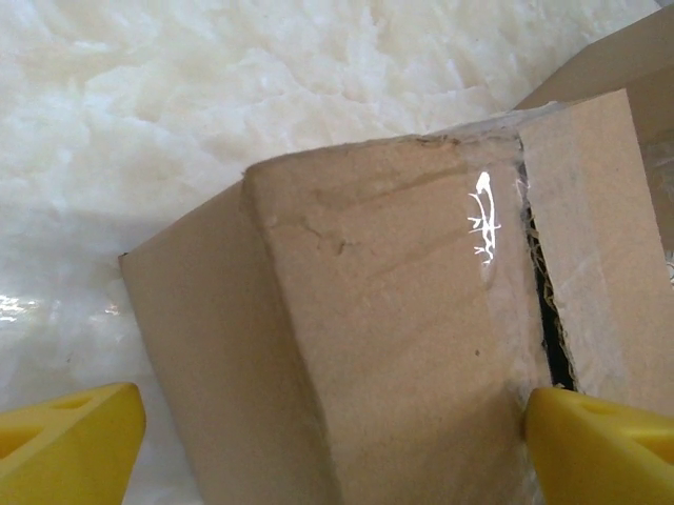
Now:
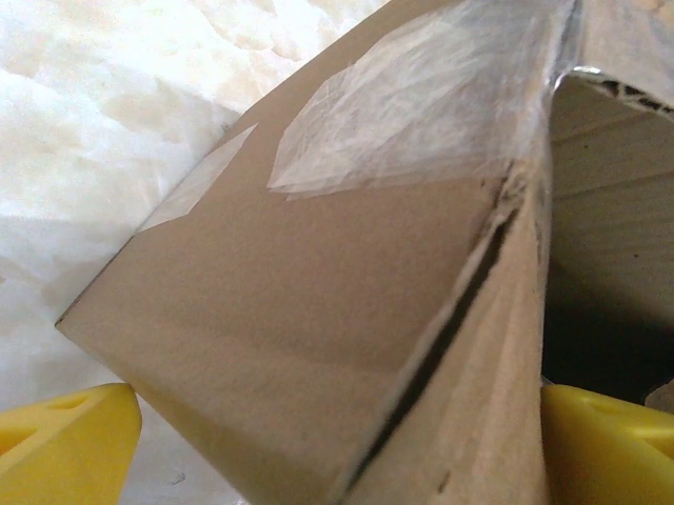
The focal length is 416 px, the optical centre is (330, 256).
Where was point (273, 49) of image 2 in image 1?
[343, 94]
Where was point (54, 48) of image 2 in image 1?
[172, 98]
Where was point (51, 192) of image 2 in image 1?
[160, 208]
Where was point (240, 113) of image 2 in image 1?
[310, 148]
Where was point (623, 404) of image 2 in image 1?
on the gripper
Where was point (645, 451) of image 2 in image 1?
on the gripper
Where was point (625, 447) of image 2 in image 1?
on the gripper
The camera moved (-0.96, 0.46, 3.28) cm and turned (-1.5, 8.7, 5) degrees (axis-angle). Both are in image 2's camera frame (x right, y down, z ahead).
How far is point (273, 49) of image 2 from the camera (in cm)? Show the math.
In image 1: (343, 94)
Lens distortion: small
Without the rotation = (343, 94) rotated by (1.5, -8.7, -5) degrees = (264, 82)
Parallax in y = 82 - 49 = 33 px
Pixels from centre = 82 - 256 = -174 px
Depth = (focal length * move down - pixels from centre * move ahead) / parallax = (416 * 0.46 - (-174) * 3.28) / 33 = (191.36 - (-570.72)) / 33 = 762.08 / 33 = 23.1 cm
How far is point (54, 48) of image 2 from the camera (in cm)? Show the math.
In image 1: (172, 98)
Lens distortion: small
Without the rotation = (172, 98) rotated by (1.5, -8.7, -5) degrees = (77, 91)
Parallax in y = 91 - 48 = 43 px
Pixels from centre = 91 - 256 = -165 px
Depth = (focal length * move down - pixels from centre * move ahead) / parallax = (416 * 0.46 - (-165) * 3.28) / 43 = (191.36 - (-541.2)) / 43 = 732.56 / 43 = 17.0 cm
